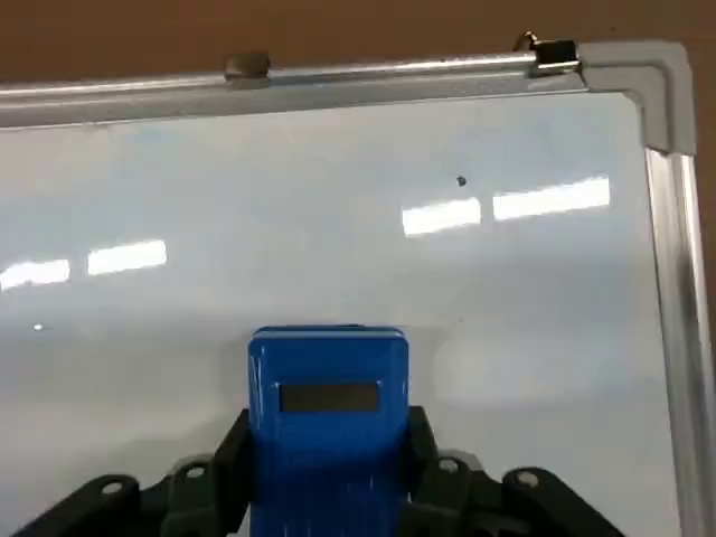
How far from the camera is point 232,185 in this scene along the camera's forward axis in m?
0.165

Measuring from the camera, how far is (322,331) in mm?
136

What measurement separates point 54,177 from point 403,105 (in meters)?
0.136

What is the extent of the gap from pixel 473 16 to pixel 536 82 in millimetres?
43

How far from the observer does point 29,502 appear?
0.526ft

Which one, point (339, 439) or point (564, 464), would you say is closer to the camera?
point (339, 439)

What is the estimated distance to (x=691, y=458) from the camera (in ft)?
0.563

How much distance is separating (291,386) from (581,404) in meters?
0.118

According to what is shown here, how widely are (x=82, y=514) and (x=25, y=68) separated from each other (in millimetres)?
174

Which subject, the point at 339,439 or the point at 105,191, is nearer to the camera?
the point at 339,439

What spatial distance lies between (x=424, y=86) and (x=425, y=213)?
1.94 inches

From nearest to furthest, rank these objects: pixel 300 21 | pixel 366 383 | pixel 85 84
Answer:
pixel 366 383 → pixel 85 84 → pixel 300 21

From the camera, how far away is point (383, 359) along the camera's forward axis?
0.126m

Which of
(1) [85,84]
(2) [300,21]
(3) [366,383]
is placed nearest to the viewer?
(3) [366,383]

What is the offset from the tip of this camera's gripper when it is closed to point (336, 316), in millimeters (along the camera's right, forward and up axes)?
(0, 11, 37)

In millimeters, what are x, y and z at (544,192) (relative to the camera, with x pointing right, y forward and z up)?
(73, 171, 31)

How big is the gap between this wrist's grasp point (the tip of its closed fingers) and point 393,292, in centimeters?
5.2

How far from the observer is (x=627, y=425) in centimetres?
17.1

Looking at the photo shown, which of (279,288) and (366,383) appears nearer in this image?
(366,383)

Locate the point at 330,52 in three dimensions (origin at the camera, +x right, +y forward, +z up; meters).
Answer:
(-0.012, 0.181, 0.092)

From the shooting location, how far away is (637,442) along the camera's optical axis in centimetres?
17.1

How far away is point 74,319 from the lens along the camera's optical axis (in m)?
0.162

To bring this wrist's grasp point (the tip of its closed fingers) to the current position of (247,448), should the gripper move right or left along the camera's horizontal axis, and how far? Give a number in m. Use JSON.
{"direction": "left", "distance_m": 0.025}

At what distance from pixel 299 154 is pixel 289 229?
0.029 metres

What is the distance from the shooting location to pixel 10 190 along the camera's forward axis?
0.162 m

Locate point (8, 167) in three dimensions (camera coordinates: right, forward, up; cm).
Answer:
(-13.2, 16.2, 3.9)

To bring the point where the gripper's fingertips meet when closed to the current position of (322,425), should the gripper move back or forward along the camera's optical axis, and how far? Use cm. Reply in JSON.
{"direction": "back", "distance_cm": 3.0}
